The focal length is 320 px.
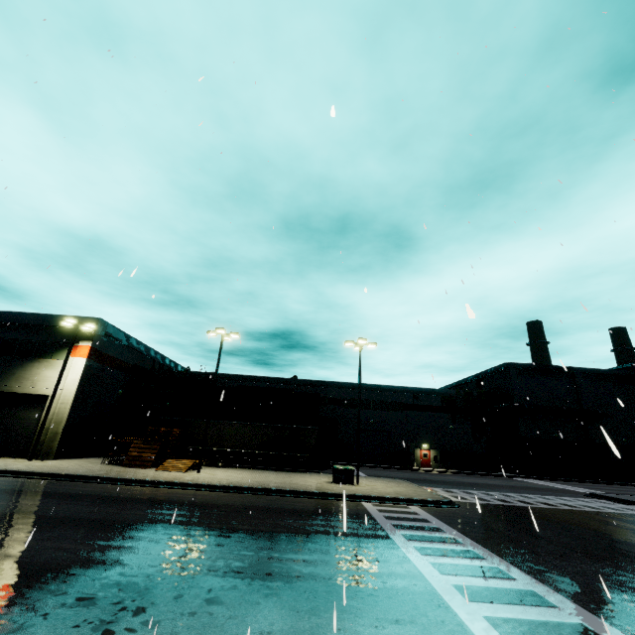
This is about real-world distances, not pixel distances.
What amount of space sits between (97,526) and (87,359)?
2010 cm

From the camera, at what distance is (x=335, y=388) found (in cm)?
4681

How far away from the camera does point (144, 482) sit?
1686 cm

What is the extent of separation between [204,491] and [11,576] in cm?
1096

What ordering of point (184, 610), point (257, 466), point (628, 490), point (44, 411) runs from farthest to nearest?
point (628, 490), point (257, 466), point (44, 411), point (184, 610)

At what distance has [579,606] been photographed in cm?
657

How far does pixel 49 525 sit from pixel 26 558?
2.84 m

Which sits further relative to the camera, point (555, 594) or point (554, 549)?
point (554, 549)

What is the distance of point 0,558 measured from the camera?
272 inches

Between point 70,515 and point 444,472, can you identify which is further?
point 444,472

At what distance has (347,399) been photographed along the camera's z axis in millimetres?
46625

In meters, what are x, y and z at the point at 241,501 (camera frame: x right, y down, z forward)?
(-3.48, 8.44, 14.56)

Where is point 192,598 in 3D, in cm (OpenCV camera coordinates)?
(-227, 514, 580)

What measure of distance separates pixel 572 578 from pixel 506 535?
165 inches

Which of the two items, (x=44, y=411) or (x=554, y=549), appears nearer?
(x=554, y=549)

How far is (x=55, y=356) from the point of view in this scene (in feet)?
84.1

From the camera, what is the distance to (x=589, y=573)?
8492 mm

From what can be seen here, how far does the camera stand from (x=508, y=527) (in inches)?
520

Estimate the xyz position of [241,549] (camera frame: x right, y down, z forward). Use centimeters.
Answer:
(-203, 619, 848)

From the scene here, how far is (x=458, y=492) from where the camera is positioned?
23000 millimetres

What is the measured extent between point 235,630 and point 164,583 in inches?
88.1

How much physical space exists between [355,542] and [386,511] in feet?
18.5

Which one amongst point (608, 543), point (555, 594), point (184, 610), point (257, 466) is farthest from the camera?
point (257, 466)
